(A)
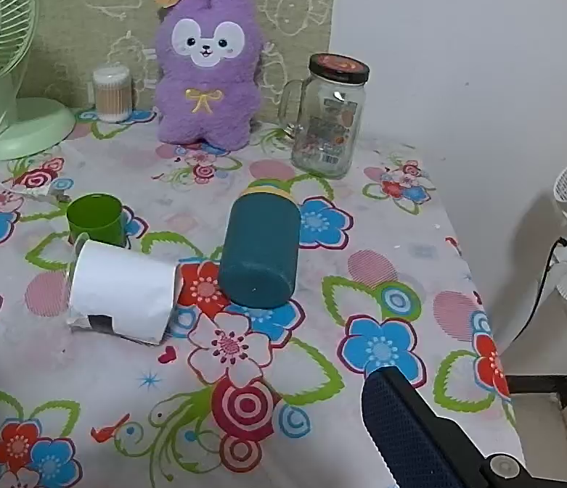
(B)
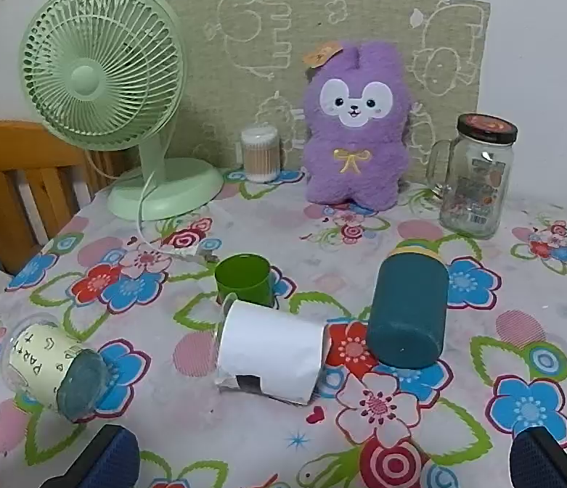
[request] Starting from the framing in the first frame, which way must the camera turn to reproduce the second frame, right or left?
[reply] left
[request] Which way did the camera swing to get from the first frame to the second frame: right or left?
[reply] left
